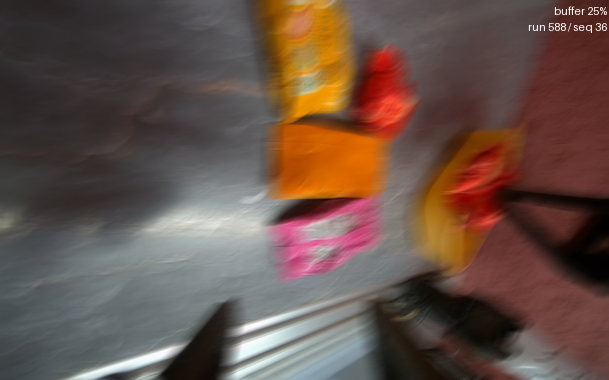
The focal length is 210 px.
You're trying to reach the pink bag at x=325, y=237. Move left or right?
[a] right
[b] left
a
